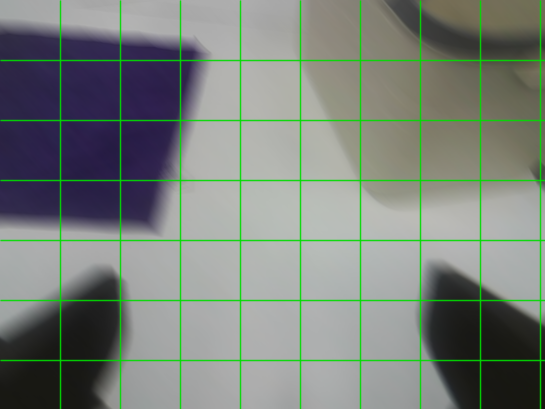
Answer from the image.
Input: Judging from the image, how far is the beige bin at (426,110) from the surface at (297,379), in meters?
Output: approx. 0.239 m
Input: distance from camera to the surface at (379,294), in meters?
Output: approx. 0.388 m
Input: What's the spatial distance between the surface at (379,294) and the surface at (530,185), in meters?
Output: approx. 0.235 m
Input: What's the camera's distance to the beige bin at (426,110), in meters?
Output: approx. 0.350 m
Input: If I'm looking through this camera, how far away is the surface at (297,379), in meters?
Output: approx. 0.338 m
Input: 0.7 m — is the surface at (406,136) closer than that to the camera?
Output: yep
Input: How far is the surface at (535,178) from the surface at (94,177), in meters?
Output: approx. 0.487 m
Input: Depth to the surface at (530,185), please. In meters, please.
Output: approx. 0.481 m
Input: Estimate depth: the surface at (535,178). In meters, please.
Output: approx. 0.490 m
